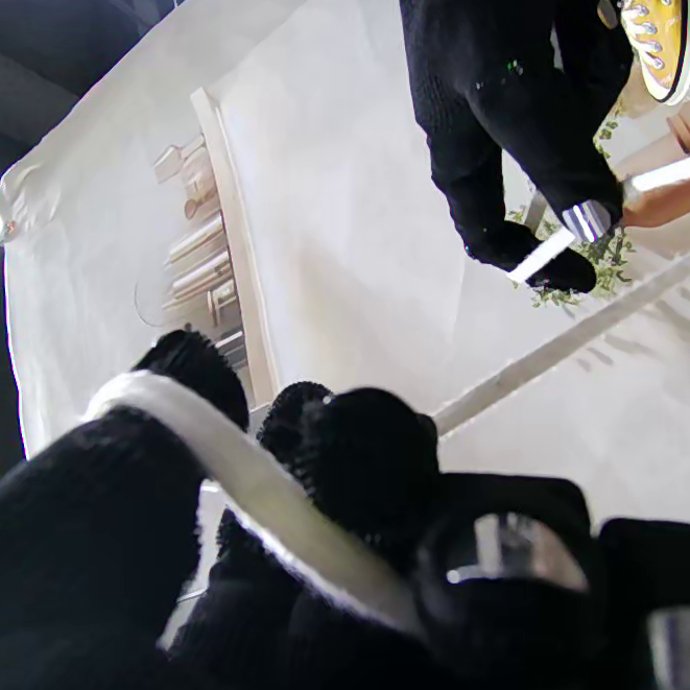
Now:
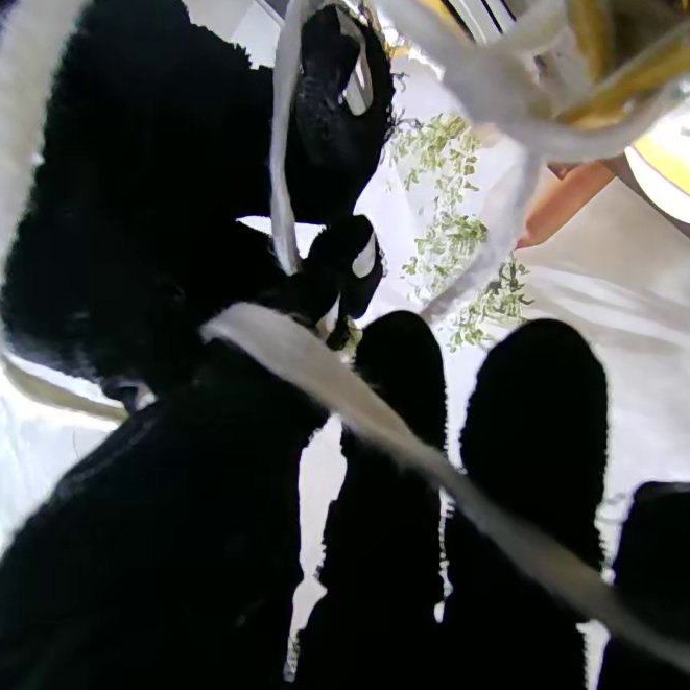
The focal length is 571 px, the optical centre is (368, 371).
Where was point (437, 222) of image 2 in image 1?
hidden
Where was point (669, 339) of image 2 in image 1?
out of view
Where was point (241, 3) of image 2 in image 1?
out of view
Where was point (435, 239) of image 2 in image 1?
hidden
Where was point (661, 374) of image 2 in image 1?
out of view
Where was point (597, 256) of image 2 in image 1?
out of view
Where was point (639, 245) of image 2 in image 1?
out of view
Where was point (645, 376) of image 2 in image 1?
out of view
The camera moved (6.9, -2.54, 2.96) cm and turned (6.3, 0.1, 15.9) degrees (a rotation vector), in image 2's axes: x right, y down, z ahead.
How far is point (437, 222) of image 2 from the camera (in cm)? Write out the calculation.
Same point in image 1: hidden, so can't triangulate
Depth ≈ 57.7 cm
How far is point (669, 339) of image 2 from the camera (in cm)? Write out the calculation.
Same point in image 1: out of view, so can't triangulate
Depth ≈ 44.6 cm
